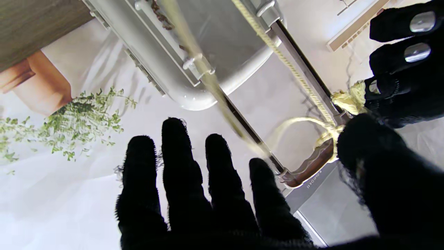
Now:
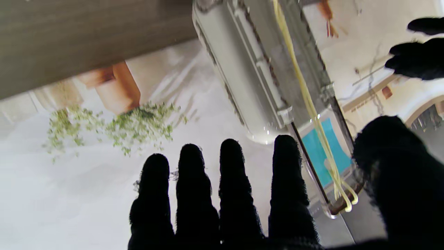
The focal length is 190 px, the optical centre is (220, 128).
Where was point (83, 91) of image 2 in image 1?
[1, 98]
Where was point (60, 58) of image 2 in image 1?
out of view
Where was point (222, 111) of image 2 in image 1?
hidden
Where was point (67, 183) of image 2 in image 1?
[11, 206]
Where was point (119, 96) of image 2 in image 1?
[45, 93]
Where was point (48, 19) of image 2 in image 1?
out of view
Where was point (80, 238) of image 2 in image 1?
out of view
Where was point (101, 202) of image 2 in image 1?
[56, 220]
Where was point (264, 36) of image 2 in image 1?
out of view
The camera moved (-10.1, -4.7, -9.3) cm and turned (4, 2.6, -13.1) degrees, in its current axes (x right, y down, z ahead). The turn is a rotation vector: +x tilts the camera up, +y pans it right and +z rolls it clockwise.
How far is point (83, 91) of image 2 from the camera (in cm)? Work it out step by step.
In image 1: (1, 98)
Lens distortion: too large to triangulate
Estimated depth ≈ 43.8 cm
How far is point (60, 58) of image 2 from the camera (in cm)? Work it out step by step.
In image 1: out of view, so can't triangulate
Estimated depth ≈ 33.0 cm
